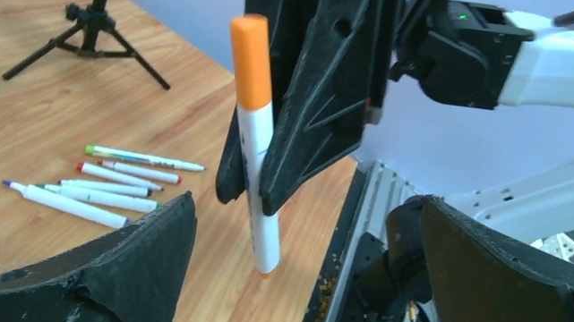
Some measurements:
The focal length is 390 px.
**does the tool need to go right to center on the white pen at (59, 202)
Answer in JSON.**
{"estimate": false}

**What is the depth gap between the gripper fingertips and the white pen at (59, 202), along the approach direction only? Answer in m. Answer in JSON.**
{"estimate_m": 0.106}

